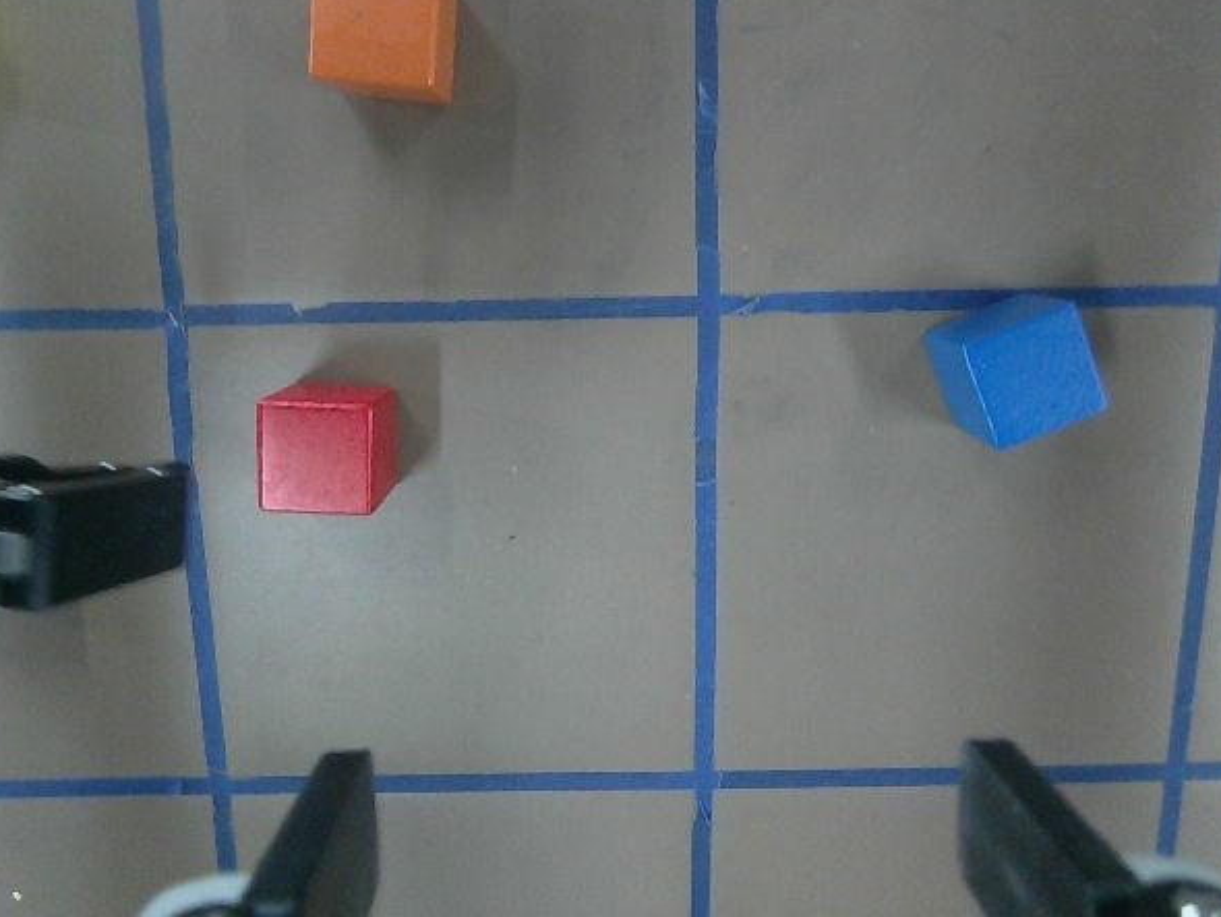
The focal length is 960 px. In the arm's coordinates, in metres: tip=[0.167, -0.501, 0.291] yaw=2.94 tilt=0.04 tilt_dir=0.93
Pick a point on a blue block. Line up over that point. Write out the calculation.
Blue block: at (1015, 363)
Where the gripper would land: (628, 461)
Gap right in the picture ~ 0.157 m
Gap up in the picture ~ 0.049 m
Picture right, in the arm's axes = (cos(yaw), sin(yaw)) = (cos(2.94), sin(2.94)) = (-0.980, 0.200)
Picture up, in the arm's axes = (-sin(yaw), cos(yaw)) = (-0.200, -0.980)
Move = gap right * picture right + gap up * picture up = 0.157 * (-0.980, 0.200) + 0.049 * (-0.200, -0.980) = (-0.164, -0.017) m
Goal = tip + move = (0.167, -0.501) + (-0.164, -0.017) = (0.003, -0.518) m
Distance to move = sqrt((-0.164)**2 + (-0.017)**2) = 0.165 m
Lined up before the move (within 0.02 m)? 0.165 >= 0.02, so no
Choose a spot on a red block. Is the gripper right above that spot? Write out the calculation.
Red block: at (325, 435)
Where the gripper would land: (628, 461)
Gap right in the picture ~ -0.127 m
Gap up in the picture ~ 0.022 m
Picture right, in the arm's axes = (cos(yaw), sin(yaw)) = (cos(2.94), sin(2.94)) = (-0.980, 0.200)
Picture up, in the arm's axes = (-sin(yaw), cos(yaw)) = (-0.200, -0.980)
Move = gap right * picture right + gap up * picture up = -0.127 * (-0.980, 0.200) + 0.022 * (-0.200, -0.980) = (0.120, -0.047) m
Goal = tip + move = (0.167, -0.501) + (0.120, -0.047) = (0.287, -0.548) m
Distance to move = sqrt(0.120**2 + (-0.047)**2) = 0.129 m
Lined up (within 0.02 m)? 0.129 >= 0.02, so no
